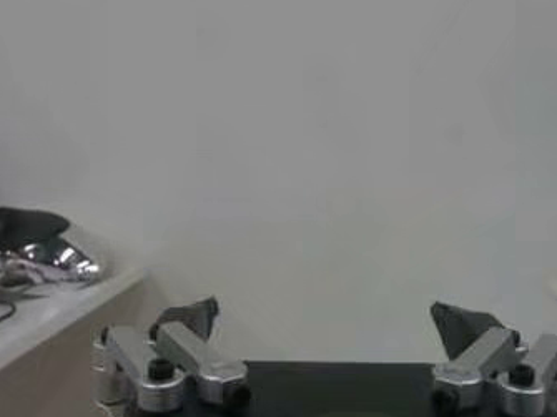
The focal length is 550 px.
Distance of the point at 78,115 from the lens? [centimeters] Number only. 73.0
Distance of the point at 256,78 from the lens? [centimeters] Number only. 67.6
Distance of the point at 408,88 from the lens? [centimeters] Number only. 64.1
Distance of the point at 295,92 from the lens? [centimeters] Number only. 66.9
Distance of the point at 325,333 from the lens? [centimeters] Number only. 70.6
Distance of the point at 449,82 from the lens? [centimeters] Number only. 63.0
